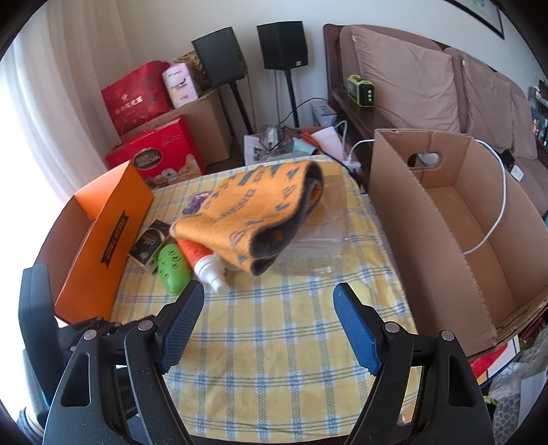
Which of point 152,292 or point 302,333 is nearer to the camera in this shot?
point 302,333

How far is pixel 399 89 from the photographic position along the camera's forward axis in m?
0.565

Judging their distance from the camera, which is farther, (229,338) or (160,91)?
(160,91)

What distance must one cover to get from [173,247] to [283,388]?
210mm

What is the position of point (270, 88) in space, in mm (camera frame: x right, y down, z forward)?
(9, -670, 863)

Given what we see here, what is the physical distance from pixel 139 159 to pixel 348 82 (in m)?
0.788

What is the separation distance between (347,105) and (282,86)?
0.426 meters

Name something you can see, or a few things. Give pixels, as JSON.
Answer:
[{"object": "clear tub", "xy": [314, 239]}, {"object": "white cable", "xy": [504, 194]}]

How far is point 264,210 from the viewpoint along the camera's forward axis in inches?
6.77

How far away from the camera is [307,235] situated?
7.13 inches

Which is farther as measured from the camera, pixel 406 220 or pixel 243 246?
pixel 406 220

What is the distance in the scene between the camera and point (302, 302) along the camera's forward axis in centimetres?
20.2

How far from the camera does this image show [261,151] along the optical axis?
0.653m

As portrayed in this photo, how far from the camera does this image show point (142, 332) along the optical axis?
0.211ft

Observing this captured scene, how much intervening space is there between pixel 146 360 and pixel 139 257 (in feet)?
0.790

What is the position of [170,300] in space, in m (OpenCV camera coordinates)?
(-0.121, 0.090, 0.229)

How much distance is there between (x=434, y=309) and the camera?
16.9 centimetres

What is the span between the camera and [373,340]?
2.41 inches
